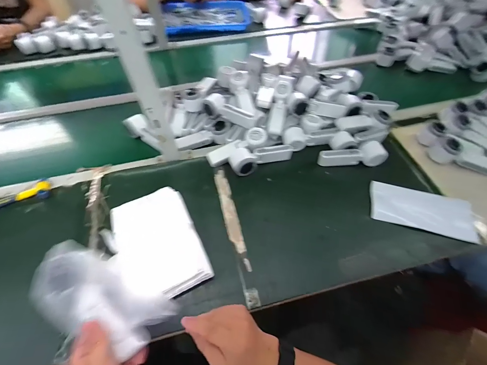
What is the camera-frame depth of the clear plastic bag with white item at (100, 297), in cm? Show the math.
Edges: (38, 266), (150, 341)
Physical size parallel to the image plane ≈ 18.7 cm
Apparent size = √((150 − 38)² + (341 − 266)²) = 135 px
Focal length ≈ 240 px
Depth = focal length × physical size / apparent size = 240 × 18.7 / 135 = 33.2 cm
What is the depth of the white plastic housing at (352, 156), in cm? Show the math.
Edges: (318, 164), (386, 151)
Physical size parallel to the image plane ≈ 19.2 cm
Apparent size = √((386 − 318)² + (164 − 151)²) = 69 px
Depth = focal length × physical size / apparent size = 240 × 19.2 / 69 = 66.8 cm
